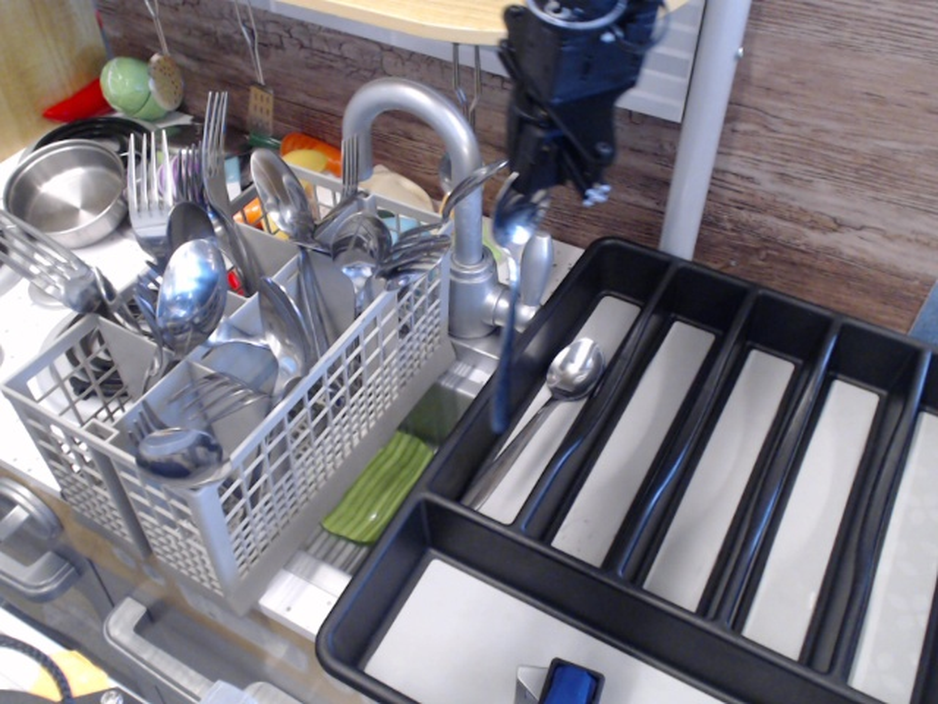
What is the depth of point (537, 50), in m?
0.38
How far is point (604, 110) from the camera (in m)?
0.39
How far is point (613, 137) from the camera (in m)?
0.38
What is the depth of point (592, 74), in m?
0.38
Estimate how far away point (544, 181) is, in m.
0.44
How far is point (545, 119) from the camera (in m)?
0.41
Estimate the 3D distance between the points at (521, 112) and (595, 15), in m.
0.07
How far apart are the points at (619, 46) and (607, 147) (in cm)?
4.2
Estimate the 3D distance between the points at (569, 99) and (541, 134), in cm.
2.0
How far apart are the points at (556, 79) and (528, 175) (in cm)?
6.0
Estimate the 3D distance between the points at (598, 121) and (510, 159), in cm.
6.9
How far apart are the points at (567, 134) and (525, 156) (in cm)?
4.2
